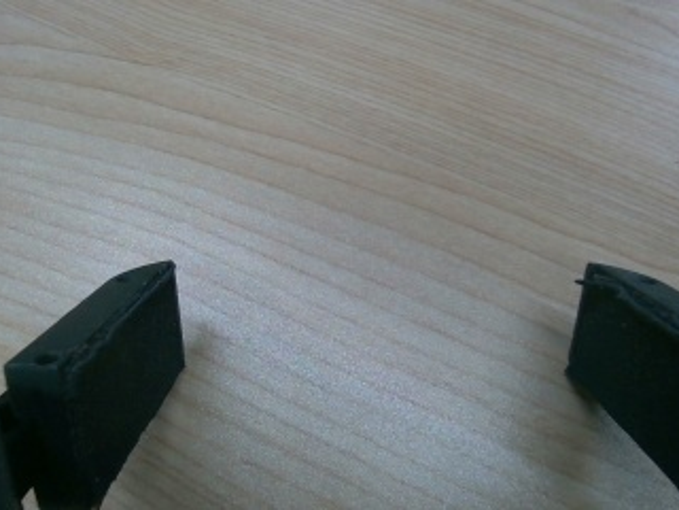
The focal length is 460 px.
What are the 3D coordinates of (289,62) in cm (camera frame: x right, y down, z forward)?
(-1.6, -6.0, 14.4)

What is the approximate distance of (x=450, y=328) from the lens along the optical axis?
105 mm

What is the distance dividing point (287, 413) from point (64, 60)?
0.130m

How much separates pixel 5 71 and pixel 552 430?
18.1 cm

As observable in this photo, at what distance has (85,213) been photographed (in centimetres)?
11.7

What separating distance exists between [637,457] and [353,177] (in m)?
0.089

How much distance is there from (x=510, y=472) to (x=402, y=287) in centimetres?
4.4

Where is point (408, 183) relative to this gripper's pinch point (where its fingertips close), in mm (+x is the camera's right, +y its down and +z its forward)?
(10, -27, 11)

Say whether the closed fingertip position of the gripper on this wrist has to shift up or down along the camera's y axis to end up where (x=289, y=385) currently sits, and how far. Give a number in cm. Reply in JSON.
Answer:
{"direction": "down", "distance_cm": 1.9}

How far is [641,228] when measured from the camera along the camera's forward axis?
117 mm

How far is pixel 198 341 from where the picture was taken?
103 mm

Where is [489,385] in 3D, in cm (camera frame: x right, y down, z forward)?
(3.2, 2.8, 9.9)

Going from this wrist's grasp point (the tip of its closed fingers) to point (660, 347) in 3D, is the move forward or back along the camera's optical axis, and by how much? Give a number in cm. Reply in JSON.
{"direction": "back", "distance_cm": 4.5}

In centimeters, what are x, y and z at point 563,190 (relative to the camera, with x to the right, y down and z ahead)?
(5.9, -1.7, 12.2)

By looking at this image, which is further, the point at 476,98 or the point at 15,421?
the point at 476,98

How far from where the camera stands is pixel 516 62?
0.476 ft

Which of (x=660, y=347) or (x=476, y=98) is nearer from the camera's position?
(x=660, y=347)

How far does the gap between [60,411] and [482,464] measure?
0.076 m

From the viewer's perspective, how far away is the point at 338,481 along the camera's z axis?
0.090 meters

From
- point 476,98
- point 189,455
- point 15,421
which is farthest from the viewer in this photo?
point 476,98

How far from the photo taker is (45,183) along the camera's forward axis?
12.2 centimetres

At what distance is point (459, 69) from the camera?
0.143 m

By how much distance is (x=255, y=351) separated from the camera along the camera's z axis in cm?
10.2

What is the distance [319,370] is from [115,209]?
6.7 cm

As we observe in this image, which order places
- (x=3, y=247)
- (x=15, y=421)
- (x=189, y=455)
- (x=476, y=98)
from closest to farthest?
1. (x=15, y=421)
2. (x=189, y=455)
3. (x=3, y=247)
4. (x=476, y=98)

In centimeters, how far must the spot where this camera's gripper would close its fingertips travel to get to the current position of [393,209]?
2.2

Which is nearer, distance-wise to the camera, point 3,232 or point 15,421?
point 15,421
